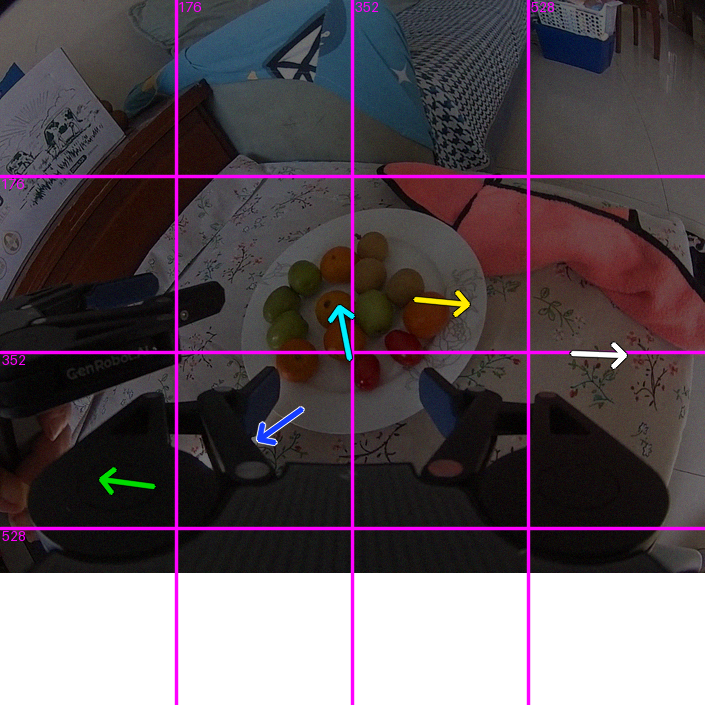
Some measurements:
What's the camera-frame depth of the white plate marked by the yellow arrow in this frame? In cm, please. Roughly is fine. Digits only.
22
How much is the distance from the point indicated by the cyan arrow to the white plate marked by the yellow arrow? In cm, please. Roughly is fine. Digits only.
9
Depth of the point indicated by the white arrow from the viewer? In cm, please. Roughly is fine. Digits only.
17
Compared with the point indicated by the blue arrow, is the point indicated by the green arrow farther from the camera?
No
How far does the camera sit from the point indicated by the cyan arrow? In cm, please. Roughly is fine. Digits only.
24
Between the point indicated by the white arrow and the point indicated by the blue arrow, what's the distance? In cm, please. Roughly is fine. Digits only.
28
